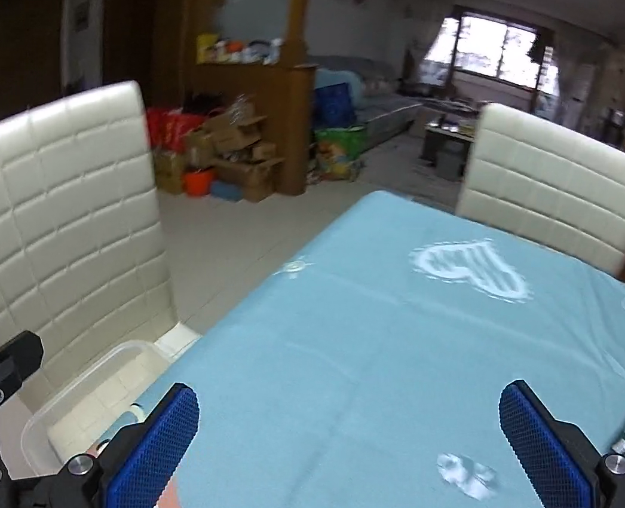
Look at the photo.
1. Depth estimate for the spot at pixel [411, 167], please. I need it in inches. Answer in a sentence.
From the lens, the spot at pixel [411, 167] is about 127.1 in away.
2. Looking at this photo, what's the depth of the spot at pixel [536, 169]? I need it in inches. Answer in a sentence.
The z-distance from the camera to the spot at pixel [536, 169] is 24.4 in.
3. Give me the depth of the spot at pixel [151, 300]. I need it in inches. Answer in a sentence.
From the viewpoint of this photo, the spot at pixel [151, 300] is 26.7 in away.
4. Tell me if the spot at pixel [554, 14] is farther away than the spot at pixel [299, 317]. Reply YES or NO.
YES
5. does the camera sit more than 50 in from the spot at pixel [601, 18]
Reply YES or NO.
YES
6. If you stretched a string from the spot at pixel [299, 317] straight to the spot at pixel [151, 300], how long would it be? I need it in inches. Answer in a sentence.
The straight-line distance between the spot at pixel [299, 317] and the spot at pixel [151, 300] is 17.3 in.
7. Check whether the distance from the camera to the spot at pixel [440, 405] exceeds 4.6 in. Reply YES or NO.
YES
